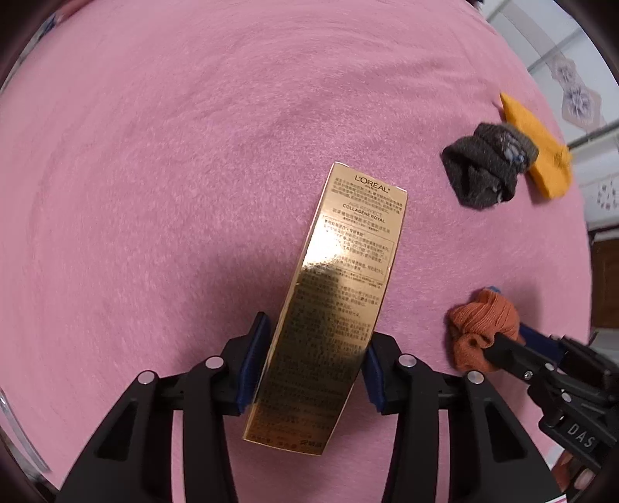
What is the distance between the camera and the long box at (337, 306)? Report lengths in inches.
3.5 in, roughly.
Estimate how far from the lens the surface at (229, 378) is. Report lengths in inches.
2.8 in, roughly.
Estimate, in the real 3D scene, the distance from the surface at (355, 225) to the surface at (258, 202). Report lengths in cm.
I'd say 5.1 cm.
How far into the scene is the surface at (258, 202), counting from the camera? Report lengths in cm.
Approximately 11.5 cm.
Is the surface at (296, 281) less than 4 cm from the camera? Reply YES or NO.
NO
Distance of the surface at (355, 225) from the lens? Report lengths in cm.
Roughly 9.4 cm.
